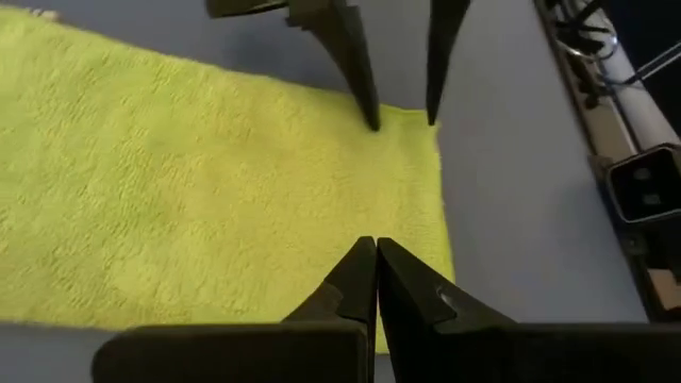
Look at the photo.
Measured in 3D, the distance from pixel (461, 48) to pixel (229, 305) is 0.265 metres.
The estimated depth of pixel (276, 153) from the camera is 0.192 metres.
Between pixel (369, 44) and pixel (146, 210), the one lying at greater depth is pixel (369, 44).
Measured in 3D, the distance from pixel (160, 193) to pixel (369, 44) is 0.179 metres.
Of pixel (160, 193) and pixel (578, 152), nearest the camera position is pixel (160, 193).
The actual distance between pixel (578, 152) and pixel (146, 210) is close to 0.306 metres.
